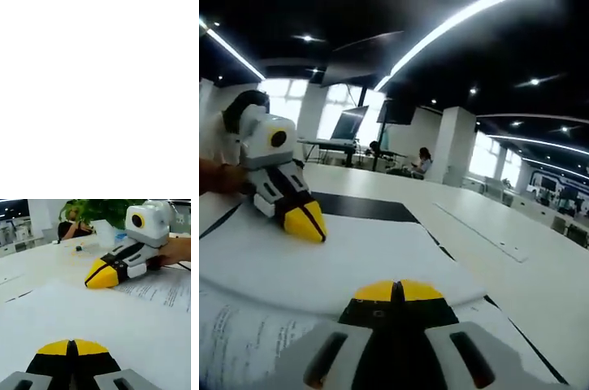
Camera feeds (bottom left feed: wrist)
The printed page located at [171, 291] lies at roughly 0.19 m from the camera.
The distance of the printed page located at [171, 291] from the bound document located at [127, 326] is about 0.11 m.
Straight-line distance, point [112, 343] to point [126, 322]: 0.03 m.
